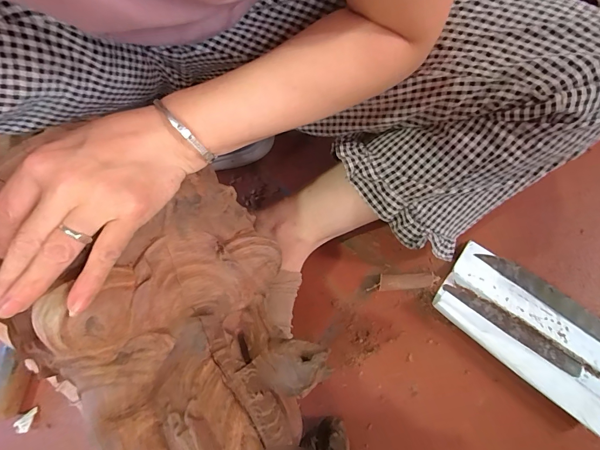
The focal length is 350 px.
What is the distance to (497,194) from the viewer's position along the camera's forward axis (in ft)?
1.18

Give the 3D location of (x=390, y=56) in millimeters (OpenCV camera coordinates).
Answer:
(70, -128, 263)

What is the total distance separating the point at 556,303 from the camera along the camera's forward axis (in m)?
0.40

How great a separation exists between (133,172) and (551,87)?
31.9cm

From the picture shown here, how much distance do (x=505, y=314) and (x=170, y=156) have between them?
40.3 centimetres

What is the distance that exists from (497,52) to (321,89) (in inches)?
6.00

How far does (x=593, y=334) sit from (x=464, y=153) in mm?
282

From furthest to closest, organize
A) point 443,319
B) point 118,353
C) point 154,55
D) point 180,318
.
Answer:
1. point 443,319
2. point 154,55
3. point 180,318
4. point 118,353

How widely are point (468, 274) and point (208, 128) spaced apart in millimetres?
344

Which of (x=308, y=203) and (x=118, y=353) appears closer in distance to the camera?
(x=118, y=353)

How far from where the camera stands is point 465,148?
315 millimetres

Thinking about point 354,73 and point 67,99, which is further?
point 67,99

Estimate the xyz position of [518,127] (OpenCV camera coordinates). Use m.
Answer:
(0.190, -0.084, 0.290)

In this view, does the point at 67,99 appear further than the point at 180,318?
Yes

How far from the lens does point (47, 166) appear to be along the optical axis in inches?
8.52

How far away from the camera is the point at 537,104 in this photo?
27.0 cm

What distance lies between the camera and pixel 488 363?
386mm

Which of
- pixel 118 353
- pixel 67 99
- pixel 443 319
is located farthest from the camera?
pixel 443 319

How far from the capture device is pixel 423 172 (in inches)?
13.24

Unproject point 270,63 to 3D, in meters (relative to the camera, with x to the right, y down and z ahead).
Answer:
(-0.021, -0.119, 0.260)

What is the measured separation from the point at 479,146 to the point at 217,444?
322 millimetres

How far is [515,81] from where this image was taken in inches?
10.81

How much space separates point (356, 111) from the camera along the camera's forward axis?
354 millimetres
